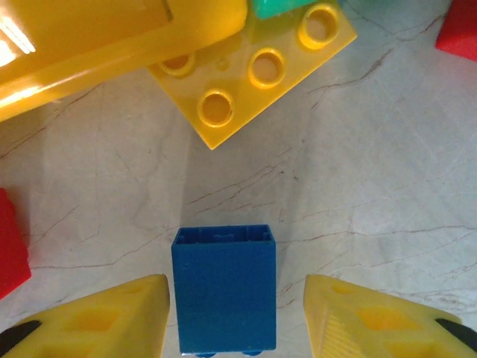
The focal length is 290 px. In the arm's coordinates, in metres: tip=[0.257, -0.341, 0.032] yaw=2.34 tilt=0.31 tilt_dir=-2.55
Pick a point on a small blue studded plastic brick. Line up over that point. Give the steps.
Small blue studded plastic brick: pixel (223, 276)
Going straight down, the gripper lands at: (236, 290)
Gap right in the image ≈ -0.004 m
Gap up in the image ≈ 0.007 m
Image right, in the arm's axes = (cos(yaw), sin(yaw)) = (cos(2.34), sin(2.34)) = (-0.696, 0.718)
Image up, in the arm's axes = (-sin(yaw), cos(yaw)) = (-0.718, -0.696)
Move = gap right × image right + gap up × image up = -0.004 × (-0.696, 0.718) + 0.007 × (-0.718, -0.696) = (-0.002, -0.008) m
Goal = tip + move = (0.257, -0.341) + (-0.002, -0.008) = (0.255, -0.349) m
Distance to move = √((-0.002)² + (-0.008)²) = 0.008 m
Lined up before the move (within 0.02 m)? 0.008 < 0.02, so yes
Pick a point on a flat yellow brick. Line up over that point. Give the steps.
Flat yellow brick: pixel (253, 74)
Going straight down, the gripper lands at: (236, 290)
Gap right in the image ≈ 0.003 m
Gap up in the image ≈ 0.064 m
Image right, in the arm's axes = (cos(yaw), sin(yaw)) = (cos(2.34), sin(2.34)) = (-0.696, 0.718)
Image up, in the arm's axes = (-sin(yaw), cos(yaw)) = (-0.718, -0.696)
Move = gap right × image right + gap up × image up = 0.003 × (-0.696, 0.718) + 0.064 × (-0.718, -0.696) = (-0.048, -0.042) m
Goal = tip + move = (0.257, -0.341) + (-0.048, -0.042) = (0.209, -0.383) m
Distance to move = √((-0.048)² + (-0.042)²) = 0.064 m
Lined up before the move (within 0.02 m)? 0.064 ≥ 0.02, so no
